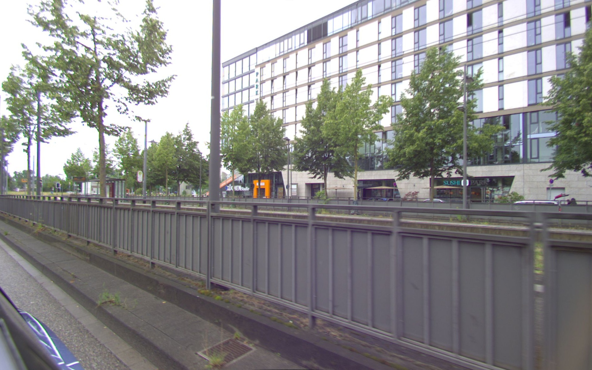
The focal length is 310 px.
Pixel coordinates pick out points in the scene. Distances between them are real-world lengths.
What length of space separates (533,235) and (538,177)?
27.5 m

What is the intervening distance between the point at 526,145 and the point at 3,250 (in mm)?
39138

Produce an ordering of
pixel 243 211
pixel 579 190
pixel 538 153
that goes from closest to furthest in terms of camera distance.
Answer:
1. pixel 243 211
2. pixel 579 190
3. pixel 538 153

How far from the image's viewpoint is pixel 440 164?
2527cm

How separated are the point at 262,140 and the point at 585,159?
2741cm

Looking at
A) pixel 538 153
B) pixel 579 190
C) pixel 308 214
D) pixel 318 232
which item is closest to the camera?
pixel 318 232

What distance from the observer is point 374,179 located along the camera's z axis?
137 ft

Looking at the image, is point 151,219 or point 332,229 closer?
point 332,229

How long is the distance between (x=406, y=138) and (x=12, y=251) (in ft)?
73.9

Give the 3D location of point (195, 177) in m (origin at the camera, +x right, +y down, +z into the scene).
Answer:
(-15.57, -0.98, 49.79)

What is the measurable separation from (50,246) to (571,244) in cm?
1324

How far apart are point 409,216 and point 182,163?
41512mm

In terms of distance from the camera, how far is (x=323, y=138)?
28052mm

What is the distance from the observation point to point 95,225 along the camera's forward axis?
5.74 meters

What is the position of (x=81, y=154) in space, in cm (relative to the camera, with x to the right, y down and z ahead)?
(-3355, -457, 4908)

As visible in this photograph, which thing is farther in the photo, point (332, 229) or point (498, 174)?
point (498, 174)

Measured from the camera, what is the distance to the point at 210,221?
14875mm

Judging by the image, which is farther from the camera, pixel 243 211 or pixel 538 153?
pixel 538 153

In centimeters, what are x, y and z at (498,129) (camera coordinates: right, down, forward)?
(1393, -358, 2067)

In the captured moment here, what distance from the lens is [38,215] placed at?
29.1 feet

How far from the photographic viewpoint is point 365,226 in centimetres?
1235

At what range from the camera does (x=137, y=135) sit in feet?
105

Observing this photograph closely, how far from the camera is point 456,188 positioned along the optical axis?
1370 inches
